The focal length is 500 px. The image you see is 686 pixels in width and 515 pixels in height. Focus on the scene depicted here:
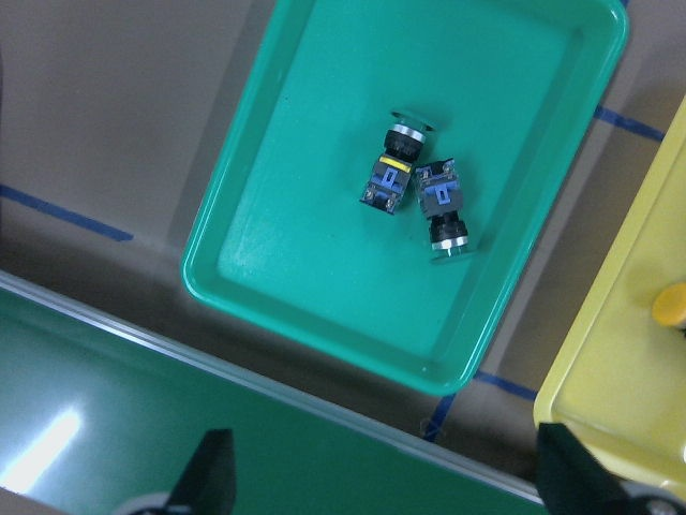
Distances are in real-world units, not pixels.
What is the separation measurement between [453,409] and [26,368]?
1.115ft

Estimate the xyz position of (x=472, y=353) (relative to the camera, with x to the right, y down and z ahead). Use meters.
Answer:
(0.101, 0.077, 0.398)

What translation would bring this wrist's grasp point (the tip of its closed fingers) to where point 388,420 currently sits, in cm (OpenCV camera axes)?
(2.6, 8.4, 27.4)

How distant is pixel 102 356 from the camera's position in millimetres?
365

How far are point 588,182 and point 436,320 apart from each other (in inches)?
6.52

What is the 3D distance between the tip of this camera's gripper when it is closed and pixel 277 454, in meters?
0.234

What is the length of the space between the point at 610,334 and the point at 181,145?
1.275 ft

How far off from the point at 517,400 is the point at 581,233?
15.1 centimetres

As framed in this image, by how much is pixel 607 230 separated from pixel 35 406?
0.466 metres

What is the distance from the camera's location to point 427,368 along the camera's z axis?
416mm

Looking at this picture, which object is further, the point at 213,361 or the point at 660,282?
the point at 660,282

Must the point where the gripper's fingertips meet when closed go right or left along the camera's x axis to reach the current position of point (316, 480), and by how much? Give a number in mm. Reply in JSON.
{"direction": "left", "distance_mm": 33}

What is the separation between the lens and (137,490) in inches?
14.86

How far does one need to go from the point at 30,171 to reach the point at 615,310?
0.504 meters

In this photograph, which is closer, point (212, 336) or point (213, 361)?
point (213, 361)

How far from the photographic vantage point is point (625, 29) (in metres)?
0.363

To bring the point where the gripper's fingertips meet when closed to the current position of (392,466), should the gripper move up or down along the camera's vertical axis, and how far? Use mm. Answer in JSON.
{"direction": "down", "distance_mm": 95}

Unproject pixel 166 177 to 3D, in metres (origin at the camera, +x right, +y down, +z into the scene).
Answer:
(-0.149, -0.067, 0.417)

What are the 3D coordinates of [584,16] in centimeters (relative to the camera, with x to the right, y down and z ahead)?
(18.1, -18.2, 37.4)

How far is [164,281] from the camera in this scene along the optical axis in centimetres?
42.8

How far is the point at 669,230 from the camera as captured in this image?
401mm

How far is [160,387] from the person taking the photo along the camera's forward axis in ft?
1.201

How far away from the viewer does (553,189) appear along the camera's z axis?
379mm

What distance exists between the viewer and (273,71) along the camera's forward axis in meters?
0.387
